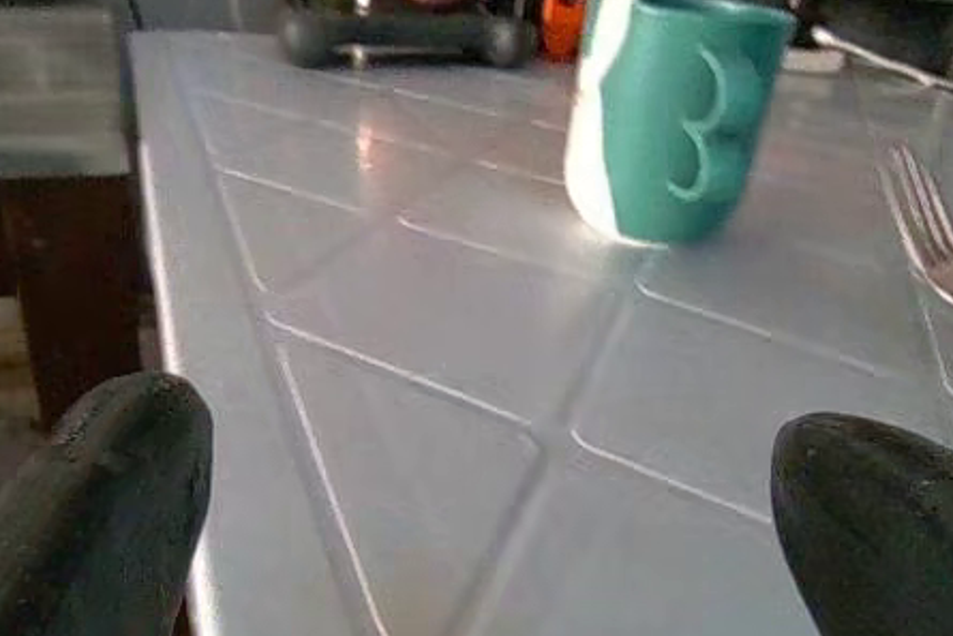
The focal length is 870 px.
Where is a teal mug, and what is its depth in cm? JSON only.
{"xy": [677, 71], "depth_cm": 31.8}
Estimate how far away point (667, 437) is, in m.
0.245
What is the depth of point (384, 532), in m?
0.201
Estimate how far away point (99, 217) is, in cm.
45.2
